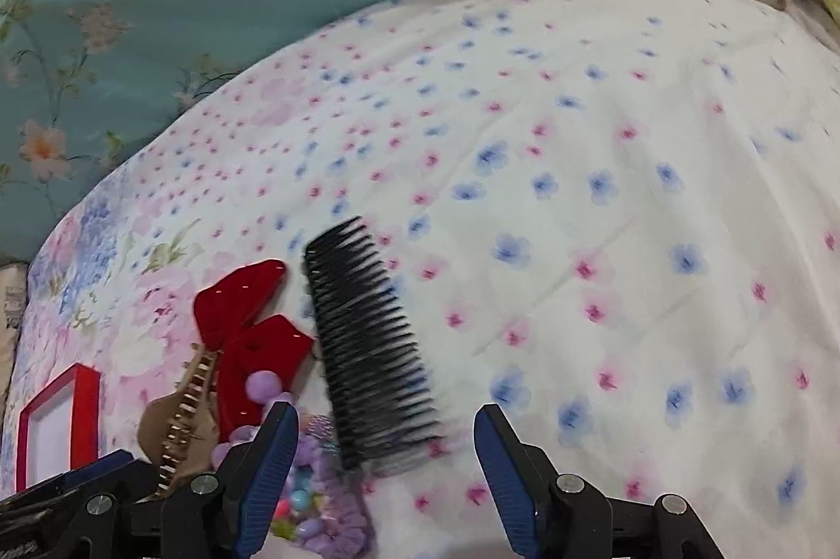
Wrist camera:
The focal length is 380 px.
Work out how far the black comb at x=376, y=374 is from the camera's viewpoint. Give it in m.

Its depth is about 0.160m.

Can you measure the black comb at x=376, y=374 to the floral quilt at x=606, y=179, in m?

That's roughly 0.139m.

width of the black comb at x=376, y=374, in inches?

Roughly 1.8in.

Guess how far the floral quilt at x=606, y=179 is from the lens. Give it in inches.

Looks like 5.8in.

